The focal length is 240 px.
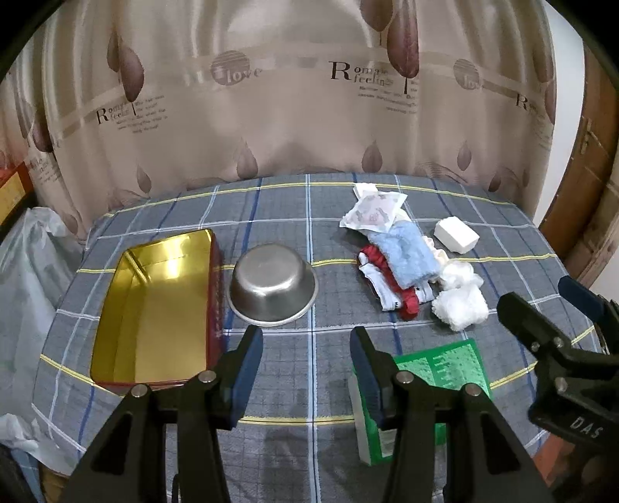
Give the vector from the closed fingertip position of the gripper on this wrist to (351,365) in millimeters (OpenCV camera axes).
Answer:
(52, 76, 116)

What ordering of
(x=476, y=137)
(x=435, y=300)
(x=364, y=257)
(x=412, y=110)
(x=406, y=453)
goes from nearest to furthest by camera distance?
(x=406, y=453) < (x=435, y=300) < (x=364, y=257) < (x=412, y=110) < (x=476, y=137)

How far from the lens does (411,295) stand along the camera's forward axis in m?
0.279

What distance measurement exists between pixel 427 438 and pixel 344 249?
334 millimetres

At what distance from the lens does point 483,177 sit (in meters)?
0.508

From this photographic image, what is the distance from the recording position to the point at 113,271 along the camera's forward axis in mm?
353

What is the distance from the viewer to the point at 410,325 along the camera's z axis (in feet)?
0.909

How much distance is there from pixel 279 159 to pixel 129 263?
14.59 inches

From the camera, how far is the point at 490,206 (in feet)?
1.564

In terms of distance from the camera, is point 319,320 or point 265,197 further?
point 265,197

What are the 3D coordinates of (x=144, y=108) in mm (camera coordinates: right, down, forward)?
(-339, -334, 330)

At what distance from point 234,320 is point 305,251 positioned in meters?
0.153

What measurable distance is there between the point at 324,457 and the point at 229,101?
0.577 metres

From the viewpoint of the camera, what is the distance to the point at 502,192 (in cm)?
53.3

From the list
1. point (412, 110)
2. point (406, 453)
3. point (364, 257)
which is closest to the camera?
point (406, 453)

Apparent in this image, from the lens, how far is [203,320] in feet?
0.947

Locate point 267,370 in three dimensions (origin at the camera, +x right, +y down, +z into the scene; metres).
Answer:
(-0.043, 0.117, 0.246)

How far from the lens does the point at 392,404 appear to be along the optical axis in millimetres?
66

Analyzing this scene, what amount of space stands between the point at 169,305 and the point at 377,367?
1.039 feet

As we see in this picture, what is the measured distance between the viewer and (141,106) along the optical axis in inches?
12.82

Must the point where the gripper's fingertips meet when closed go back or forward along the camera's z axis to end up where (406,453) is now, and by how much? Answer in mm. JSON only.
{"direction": "back", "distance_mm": 88}

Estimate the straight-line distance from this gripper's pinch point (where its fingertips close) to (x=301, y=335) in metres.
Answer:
0.154

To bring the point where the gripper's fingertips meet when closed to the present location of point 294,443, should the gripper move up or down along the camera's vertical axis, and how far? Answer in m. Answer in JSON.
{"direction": "down", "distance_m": 0.142}

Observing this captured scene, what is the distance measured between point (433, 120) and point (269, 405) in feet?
2.013

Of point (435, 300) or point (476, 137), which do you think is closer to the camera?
point (435, 300)

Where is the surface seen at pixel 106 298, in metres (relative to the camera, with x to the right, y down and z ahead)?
(-0.289, 0.047, 0.254)

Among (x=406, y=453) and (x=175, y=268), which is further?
(x=175, y=268)
